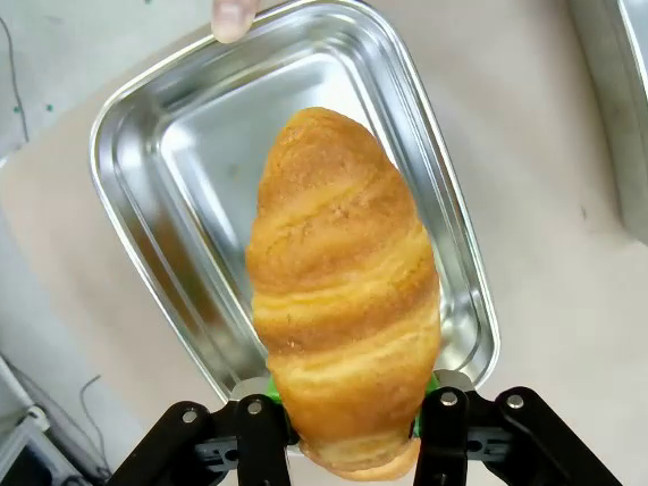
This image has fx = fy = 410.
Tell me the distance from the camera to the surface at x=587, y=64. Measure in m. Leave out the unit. 0.184
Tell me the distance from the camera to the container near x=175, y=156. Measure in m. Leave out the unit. 0.192
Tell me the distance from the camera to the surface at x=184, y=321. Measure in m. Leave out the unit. 0.169
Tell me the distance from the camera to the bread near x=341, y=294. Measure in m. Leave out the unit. 0.099
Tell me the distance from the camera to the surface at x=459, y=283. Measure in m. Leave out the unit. 0.219
